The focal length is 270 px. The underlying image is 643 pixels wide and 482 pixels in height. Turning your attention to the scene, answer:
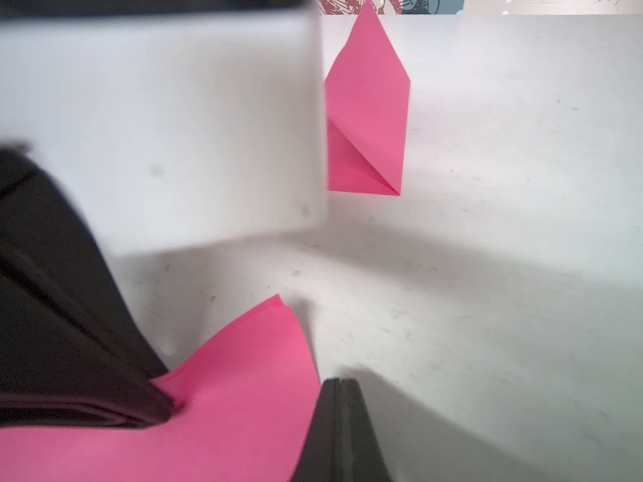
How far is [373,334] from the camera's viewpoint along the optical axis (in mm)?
112

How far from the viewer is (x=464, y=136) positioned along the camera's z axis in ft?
0.603

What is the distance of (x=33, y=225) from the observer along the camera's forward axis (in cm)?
6.5

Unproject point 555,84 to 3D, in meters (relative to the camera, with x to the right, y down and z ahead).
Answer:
(0.195, -0.121, 0.210)

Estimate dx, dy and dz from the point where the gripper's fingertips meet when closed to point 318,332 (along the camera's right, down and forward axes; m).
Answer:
(-0.008, -0.013, 0.021)

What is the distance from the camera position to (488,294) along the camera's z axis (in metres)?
0.114

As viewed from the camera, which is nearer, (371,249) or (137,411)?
(137,411)

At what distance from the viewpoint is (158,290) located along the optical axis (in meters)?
0.143

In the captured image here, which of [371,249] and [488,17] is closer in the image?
[371,249]

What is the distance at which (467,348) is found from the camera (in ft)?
0.337

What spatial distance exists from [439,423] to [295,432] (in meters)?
0.049

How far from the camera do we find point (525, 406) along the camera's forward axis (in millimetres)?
89

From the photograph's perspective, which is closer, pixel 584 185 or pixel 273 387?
pixel 273 387

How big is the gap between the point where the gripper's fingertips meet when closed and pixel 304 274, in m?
0.054

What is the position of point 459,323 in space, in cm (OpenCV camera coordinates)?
(5.8, 3.2, 10.9)

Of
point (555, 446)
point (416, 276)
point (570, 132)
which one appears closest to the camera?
point (555, 446)

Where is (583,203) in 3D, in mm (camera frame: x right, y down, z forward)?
(141, -19, 135)

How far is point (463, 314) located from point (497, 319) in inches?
0.52

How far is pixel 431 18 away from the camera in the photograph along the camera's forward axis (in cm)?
34.7

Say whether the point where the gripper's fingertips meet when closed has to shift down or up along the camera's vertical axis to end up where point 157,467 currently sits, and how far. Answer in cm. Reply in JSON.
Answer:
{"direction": "down", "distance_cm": 2.1}

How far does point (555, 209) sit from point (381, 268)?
3.88 inches

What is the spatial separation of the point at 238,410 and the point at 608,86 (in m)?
0.326

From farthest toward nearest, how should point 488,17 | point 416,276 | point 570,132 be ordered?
point 488,17, point 570,132, point 416,276

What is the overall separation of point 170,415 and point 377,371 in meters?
0.077

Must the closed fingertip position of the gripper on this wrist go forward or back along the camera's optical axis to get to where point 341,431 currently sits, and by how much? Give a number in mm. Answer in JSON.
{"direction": "back", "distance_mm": 24}

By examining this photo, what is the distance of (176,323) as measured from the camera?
0.130m

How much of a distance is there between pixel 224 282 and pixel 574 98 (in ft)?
0.913
